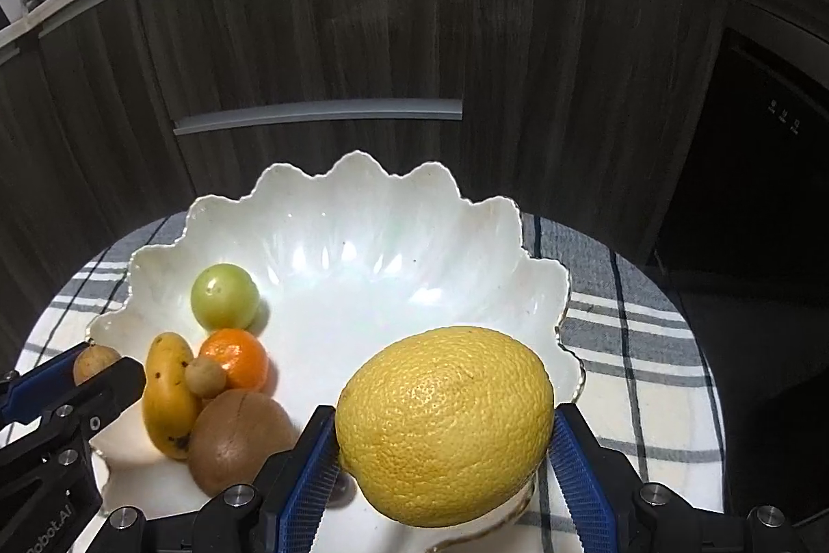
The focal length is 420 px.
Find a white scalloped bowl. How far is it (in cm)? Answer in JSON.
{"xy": [357, 257], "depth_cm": 30.1}
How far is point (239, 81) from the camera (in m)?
0.62
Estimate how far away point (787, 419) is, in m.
0.42
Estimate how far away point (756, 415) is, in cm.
46.8
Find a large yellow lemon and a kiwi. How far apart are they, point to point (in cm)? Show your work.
Large yellow lemon: pixel (444, 423), depth ~ 9.4 cm
Kiwi: pixel (243, 427), depth ~ 17.6 cm
Offset in the image plane ~ 10.0 cm
Depth offset = 17.6 - 9.4 = 8.2 cm
Straight-line distance = sqrt(offset in the image plane**2 + depth offset**2) = sqrt(10.0**2 + 8.2**2) = 12.9 cm
